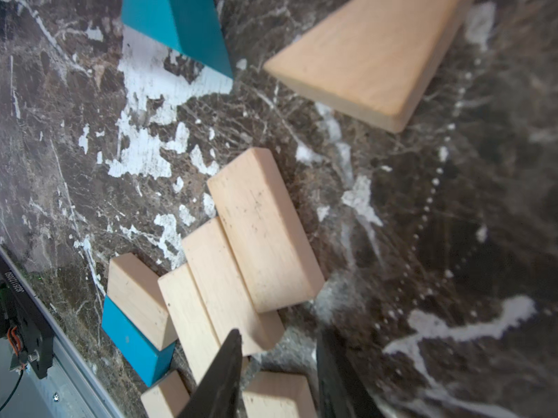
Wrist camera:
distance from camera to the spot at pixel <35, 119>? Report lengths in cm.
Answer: The camera is 21.8 centimeters from the spot at pixel <35, 119>.
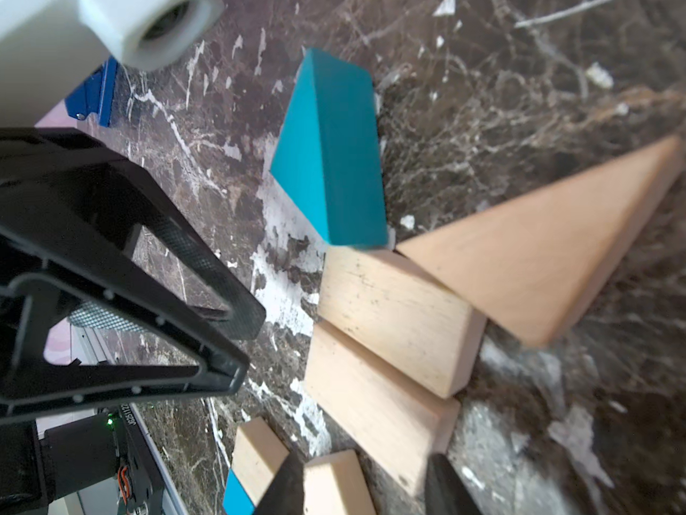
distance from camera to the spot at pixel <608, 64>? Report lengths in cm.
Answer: The camera is 8.2 centimeters from the spot at pixel <608, 64>.
